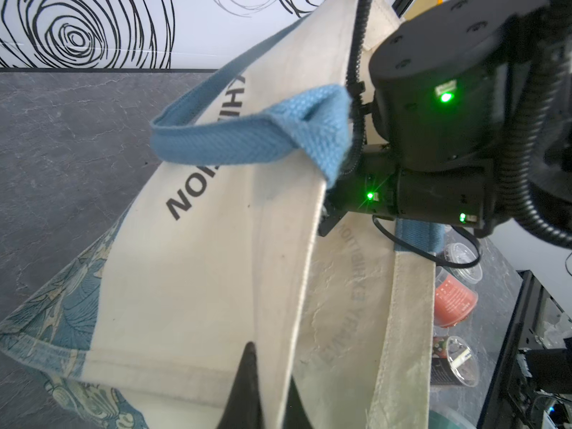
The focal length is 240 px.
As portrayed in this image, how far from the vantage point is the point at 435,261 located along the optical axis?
22.0 centimetres

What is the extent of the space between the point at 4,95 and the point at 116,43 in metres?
0.176

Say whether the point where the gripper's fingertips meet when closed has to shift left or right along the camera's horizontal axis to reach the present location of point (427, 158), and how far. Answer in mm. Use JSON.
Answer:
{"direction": "right", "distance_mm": 85}

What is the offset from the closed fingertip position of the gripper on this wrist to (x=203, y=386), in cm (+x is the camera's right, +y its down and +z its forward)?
(-2.6, 1.8, 0.6)

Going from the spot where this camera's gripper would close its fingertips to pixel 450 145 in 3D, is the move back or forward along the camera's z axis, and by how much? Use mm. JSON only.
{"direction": "forward", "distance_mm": 34}

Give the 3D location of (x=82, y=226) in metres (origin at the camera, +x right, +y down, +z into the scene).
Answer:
(-0.225, 0.013, 0.243)

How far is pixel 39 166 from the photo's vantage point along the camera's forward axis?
24.8cm

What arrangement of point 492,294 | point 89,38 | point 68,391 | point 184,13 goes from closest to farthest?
point 68,391 → point 89,38 → point 184,13 → point 492,294

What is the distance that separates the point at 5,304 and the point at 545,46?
15.03 inches

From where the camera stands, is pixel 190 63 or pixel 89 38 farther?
pixel 190 63

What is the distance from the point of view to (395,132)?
13.7 cm

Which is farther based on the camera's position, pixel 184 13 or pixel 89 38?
pixel 184 13

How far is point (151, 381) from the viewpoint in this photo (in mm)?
114

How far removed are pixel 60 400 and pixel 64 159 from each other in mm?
238

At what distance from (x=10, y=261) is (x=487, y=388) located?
67.4 centimetres

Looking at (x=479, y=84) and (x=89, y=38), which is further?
(x=89, y=38)

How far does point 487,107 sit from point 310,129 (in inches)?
3.81

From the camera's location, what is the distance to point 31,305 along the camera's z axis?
194mm

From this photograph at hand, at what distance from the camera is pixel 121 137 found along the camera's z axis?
312 millimetres

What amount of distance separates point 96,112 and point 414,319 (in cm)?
44.0

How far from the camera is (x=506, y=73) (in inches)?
4.38

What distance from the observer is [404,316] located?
0.213 m

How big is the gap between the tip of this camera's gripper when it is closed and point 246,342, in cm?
0.8

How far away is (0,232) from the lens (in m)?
0.207

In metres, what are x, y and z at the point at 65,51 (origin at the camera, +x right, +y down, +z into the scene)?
(-0.333, -0.231, 0.333)

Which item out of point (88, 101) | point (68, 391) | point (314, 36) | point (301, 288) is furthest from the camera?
point (88, 101)

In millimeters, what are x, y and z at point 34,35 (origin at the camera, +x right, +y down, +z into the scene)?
(-348, -233, 299)
